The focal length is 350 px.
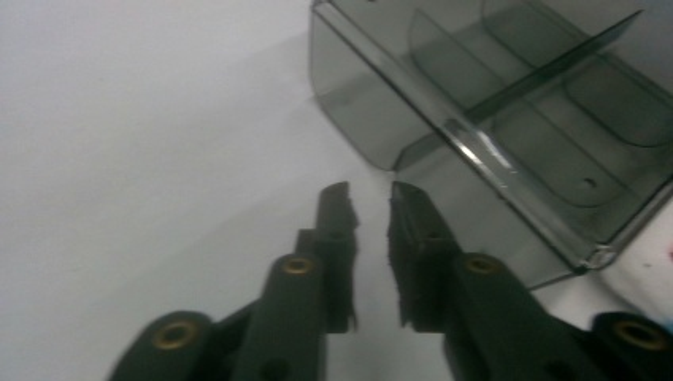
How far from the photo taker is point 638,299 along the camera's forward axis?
5.36 inches

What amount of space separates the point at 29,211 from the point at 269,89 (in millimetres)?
105

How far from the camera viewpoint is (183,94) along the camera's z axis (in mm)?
157

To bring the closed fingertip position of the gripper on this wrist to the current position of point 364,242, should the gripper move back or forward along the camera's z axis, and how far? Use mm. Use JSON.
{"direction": "forward", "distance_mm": 20}

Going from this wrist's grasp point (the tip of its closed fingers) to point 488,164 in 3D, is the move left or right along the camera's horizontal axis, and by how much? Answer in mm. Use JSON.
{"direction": "right", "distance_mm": 34}

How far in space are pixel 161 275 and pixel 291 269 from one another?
0.072 meters

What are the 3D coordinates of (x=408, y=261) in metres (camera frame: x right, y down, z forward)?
(0.016, 0.016, 0.078)

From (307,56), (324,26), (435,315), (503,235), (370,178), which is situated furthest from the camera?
(307,56)

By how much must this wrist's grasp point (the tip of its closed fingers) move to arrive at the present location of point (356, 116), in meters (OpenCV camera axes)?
(-0.002, -0.037, 0.026)

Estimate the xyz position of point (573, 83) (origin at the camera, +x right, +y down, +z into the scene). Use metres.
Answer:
(0.131, -0.059, 0.188)

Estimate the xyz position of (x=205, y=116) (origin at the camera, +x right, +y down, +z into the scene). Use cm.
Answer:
(-5.8, -3.3, 15.3)

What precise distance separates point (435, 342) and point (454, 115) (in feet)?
0.254

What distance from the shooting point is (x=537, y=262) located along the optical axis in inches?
3.87

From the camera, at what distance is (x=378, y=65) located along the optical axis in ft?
0.376

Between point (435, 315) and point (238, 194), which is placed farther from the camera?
point (238, 194)

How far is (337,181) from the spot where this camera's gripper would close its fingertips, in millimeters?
35

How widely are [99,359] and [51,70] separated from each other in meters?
0.130

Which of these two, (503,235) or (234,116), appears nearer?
(503,235)

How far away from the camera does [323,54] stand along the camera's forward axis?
0.137 m

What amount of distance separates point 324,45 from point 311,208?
64mm

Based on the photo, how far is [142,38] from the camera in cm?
17.0

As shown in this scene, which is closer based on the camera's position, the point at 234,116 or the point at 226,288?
the point at 226,288

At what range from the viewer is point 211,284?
0.120m

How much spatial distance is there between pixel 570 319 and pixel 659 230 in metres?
0.071

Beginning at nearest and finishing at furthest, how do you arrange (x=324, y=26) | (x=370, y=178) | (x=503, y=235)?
(x=503, y=235) → (x=324, y=26) → (x=370, y=178)

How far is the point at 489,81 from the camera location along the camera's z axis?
0.601 feet

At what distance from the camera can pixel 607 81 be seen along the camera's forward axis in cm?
19.4
